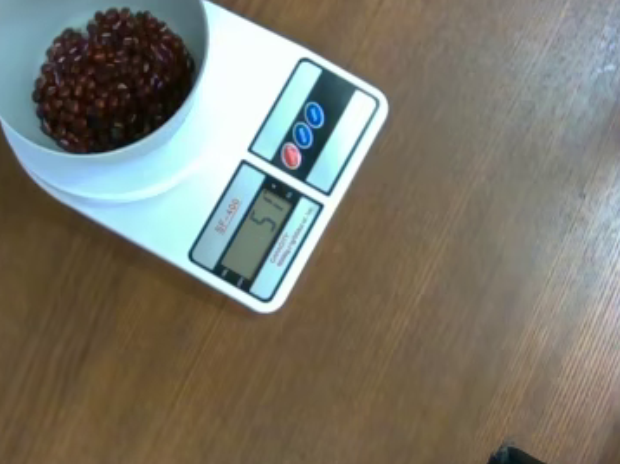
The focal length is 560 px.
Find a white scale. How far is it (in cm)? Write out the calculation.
Position in the image: (267, 149)
Edges: (131, 239), (254, 22)
Size in pixels = √((254 - 131)² + (239 - 22)²) = 249 px
Actual size ≈ 15.3 cm
Depth = focal length · actual size / size in pixels = 560 · 15.3 / 249 = 34.4 cm
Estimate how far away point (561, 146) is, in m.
0.34
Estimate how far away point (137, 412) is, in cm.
34.2
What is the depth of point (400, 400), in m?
0.33
